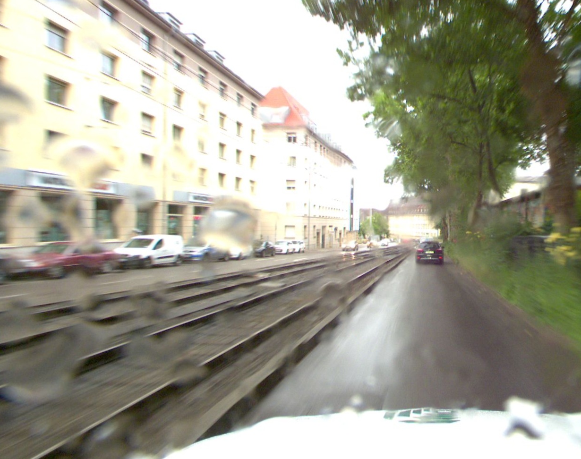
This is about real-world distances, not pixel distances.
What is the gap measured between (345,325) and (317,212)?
59.0 meters

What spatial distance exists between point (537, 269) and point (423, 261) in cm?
1891

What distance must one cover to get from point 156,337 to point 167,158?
3004 cm

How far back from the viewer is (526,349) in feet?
21.1

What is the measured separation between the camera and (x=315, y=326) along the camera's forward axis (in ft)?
30.8

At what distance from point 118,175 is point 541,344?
98.2 ft

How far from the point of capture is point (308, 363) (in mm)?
6545

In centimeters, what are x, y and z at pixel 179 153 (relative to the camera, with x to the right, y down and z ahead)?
(-790, -577, 3895)

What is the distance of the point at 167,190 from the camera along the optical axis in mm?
37582

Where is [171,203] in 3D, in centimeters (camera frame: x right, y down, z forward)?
(-839, -192, 3876)

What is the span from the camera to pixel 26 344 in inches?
366

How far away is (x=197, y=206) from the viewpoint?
43.3m

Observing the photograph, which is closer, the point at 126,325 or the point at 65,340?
the point at 65,340

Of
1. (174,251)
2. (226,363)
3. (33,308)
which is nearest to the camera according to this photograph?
(226,363)

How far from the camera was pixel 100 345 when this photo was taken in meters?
8.41

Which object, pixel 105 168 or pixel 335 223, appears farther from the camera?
pixel 335 223

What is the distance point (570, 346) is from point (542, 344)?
1123 mm

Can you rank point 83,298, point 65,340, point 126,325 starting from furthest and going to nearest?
1. point 83,298
2. point 126,325
3. point 65,340

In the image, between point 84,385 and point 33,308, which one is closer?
point 84,385

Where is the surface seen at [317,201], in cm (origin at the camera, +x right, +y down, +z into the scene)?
(437, -390, 6769)

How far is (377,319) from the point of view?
966cm

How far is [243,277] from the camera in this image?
1918cm

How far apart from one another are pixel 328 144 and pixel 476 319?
6599cm
